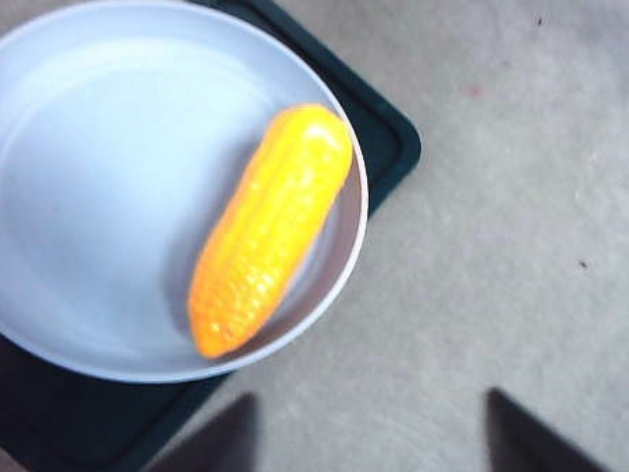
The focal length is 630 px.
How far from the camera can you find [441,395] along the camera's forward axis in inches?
13.09

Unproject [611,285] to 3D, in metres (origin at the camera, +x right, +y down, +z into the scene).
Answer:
(0.188, 0.031, 0.383)

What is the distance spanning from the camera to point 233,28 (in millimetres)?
357

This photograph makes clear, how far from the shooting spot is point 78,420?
292 mm

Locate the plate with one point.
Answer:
[57,158]

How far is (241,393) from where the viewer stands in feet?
1.025

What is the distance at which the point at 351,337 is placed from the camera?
0.334m

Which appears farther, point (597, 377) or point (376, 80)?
point (376, 80)

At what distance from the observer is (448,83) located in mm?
413

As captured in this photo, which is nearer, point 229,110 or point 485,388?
point 485,388

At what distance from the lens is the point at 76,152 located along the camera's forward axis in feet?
1.104

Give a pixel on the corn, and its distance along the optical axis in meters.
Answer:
(269,230), 0.293 meters

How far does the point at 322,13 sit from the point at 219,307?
0.726ft

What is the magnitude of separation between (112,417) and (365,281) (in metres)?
0.142

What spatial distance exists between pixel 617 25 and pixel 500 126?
6.03 inches

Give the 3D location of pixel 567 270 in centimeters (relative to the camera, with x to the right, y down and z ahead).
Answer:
(15.7, 2.1, 38.0)

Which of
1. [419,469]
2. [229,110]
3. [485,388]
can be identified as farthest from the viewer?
[229,110]

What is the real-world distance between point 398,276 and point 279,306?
0.243 ft

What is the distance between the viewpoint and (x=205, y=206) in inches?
13.42
